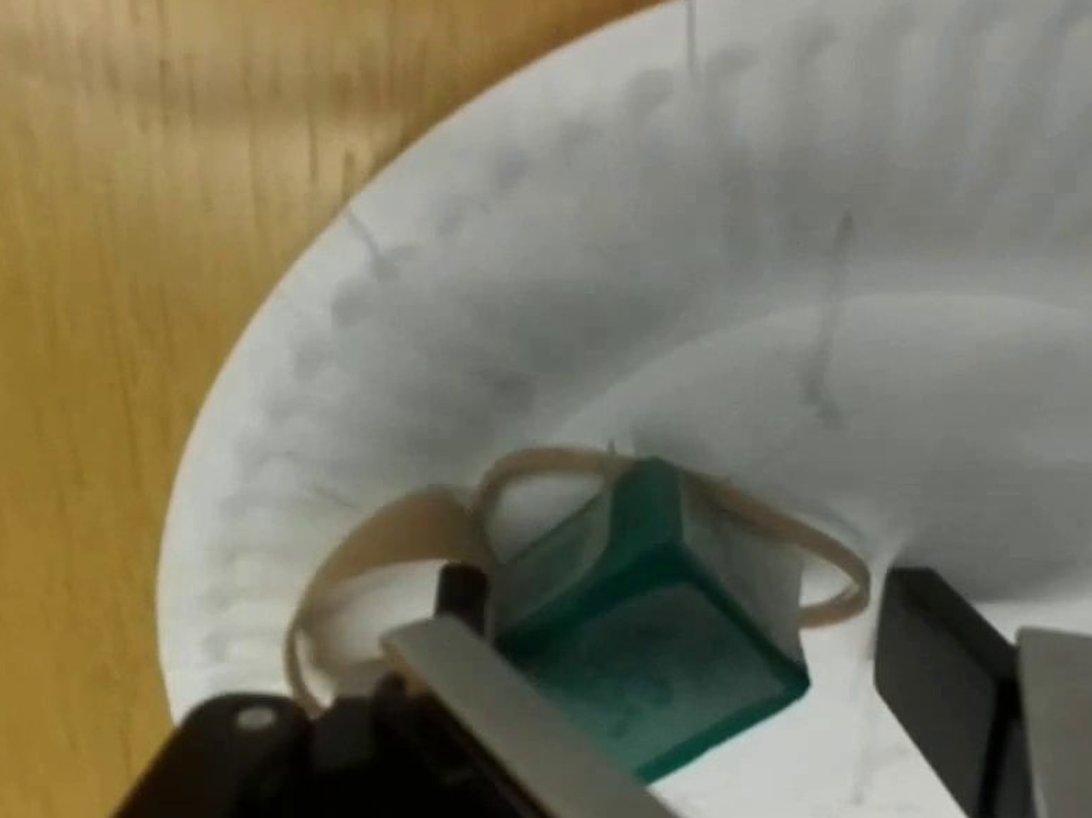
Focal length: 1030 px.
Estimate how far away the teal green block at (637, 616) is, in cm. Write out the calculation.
Real span ≈ 3.7 cm
Opposite edges: (565, 521), (729, 737)
Span in pixels = √((729 − 565)² + (737 − 521)²) = 271 px
Distance from the camera = focal length × real span ÷ span in pixels = 1030 × 3.7 ÷ 271 = 14.1 cm
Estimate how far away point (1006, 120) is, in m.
0.13
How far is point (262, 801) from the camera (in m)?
0.10
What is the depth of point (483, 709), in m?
0.11
